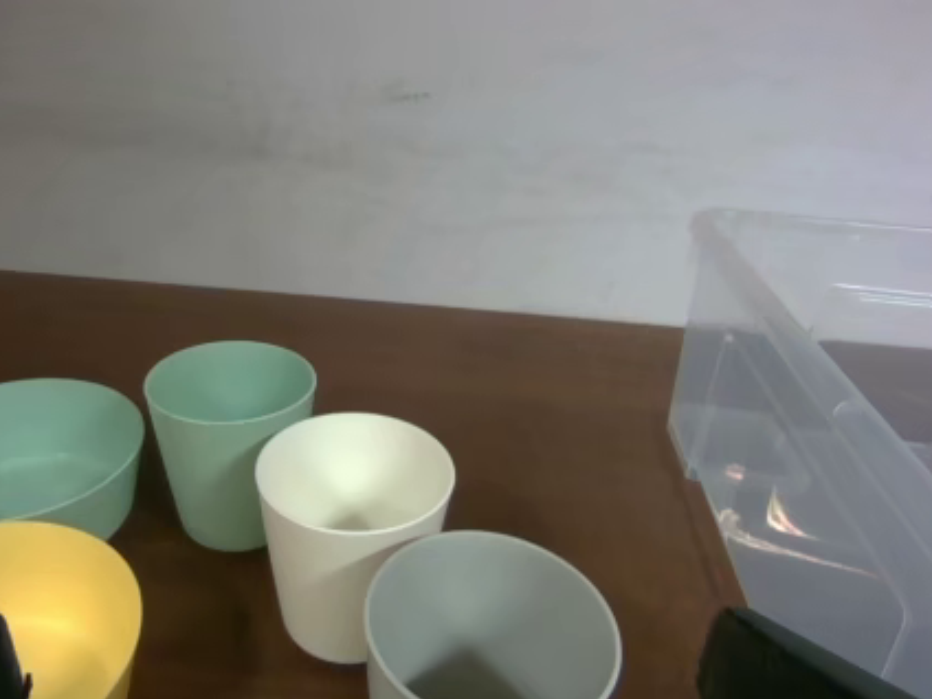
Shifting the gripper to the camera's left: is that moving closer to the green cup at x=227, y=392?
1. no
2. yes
2
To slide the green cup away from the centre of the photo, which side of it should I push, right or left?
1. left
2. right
2
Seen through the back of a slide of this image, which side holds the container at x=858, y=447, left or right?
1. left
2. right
1
